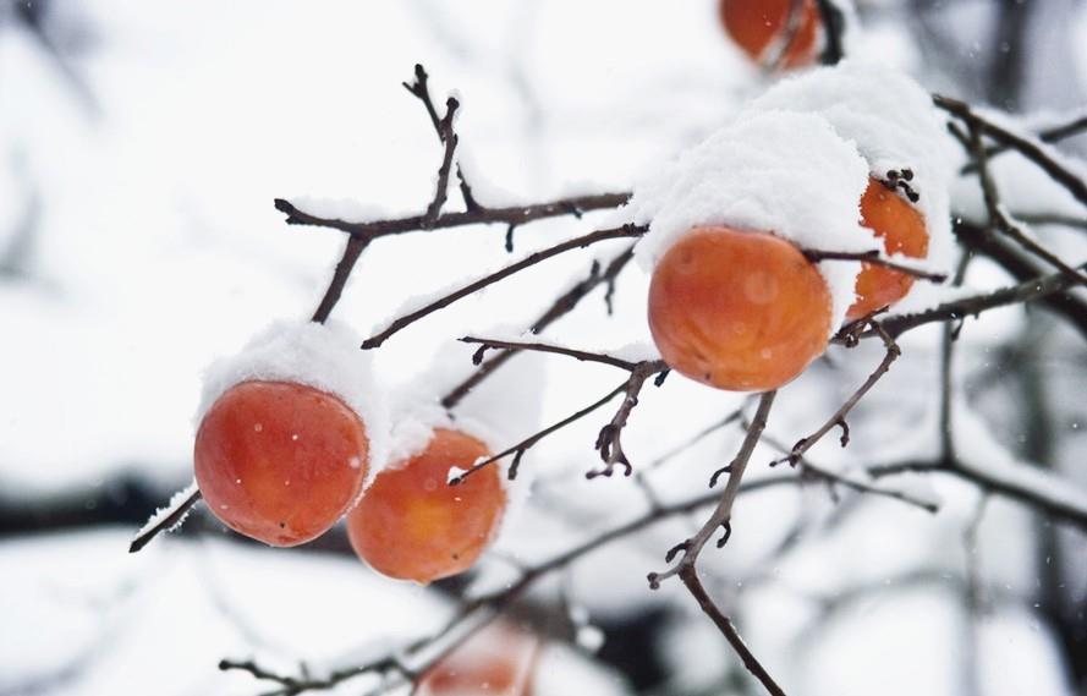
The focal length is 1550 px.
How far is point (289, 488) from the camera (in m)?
0.60
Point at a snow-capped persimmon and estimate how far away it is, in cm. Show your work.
Pixel: (737, 308)
Opposite edges: (649, 284), (829, 334)
Apparent span = sqrt((829 - 649)^2 + (334 - 284)^2) = 187 px
Real span ≈ 6.1 cm
Depth = focal length * real span / apparent span = 1550 * 6.1 / 187 = 50.6 cm
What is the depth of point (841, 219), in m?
0.52
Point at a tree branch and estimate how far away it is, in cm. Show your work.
Pixel: (456, 217)
Opposite edges: (290, 224), (627, 199)
Apparent span = sqrt((627 - 290)^2 + (224 - 199)^2) = 338 px
Real span ≈ 14.0 cm
Depth = focal length * real span / apparent span = 1550 * 14.0 / 338 = 64.2 cm
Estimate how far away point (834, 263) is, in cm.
51.7
